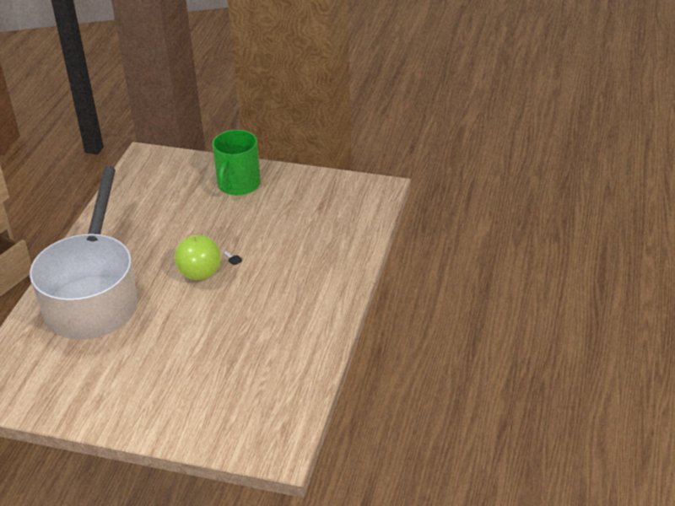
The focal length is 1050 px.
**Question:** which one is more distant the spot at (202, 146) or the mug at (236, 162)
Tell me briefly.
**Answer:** The farther one is the spot at (202, 146).

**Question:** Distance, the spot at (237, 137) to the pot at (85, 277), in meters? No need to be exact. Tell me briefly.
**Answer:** My estimate is 0.4 m.

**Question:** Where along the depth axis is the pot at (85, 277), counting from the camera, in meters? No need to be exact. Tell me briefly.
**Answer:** About 1.9 m from the camera.

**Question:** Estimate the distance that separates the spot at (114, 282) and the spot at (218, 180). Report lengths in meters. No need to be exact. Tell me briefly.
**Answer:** About 0.3 m.

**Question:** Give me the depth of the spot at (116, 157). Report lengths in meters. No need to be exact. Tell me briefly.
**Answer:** 3.8 m.

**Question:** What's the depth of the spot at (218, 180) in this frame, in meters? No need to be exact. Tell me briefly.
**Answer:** I'd say 2.0 m.

